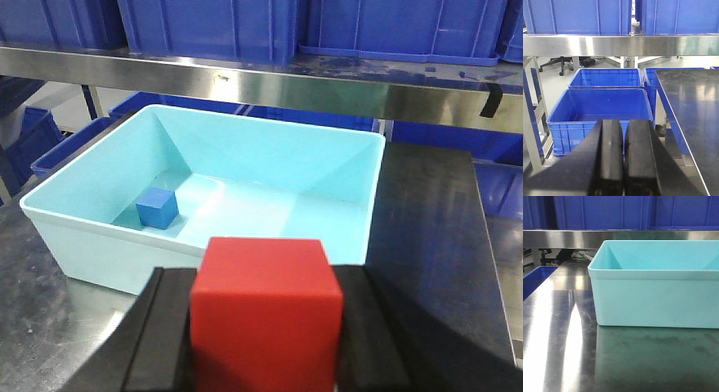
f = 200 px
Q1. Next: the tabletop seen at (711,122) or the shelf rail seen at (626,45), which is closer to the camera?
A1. The tabletop.

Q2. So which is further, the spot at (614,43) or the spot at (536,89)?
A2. The spot at (536,89).

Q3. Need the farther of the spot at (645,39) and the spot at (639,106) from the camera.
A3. The spot at (639,106).

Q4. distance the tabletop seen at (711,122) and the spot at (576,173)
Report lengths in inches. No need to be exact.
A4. 14 inches.

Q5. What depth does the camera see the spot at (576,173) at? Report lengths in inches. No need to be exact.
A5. 3 inches.

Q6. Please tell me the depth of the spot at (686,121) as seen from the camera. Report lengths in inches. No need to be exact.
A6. 15 inches.

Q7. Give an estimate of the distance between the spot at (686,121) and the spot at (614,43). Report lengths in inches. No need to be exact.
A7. 12 inches.

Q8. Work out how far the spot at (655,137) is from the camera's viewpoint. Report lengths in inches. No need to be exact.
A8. 4 inches.

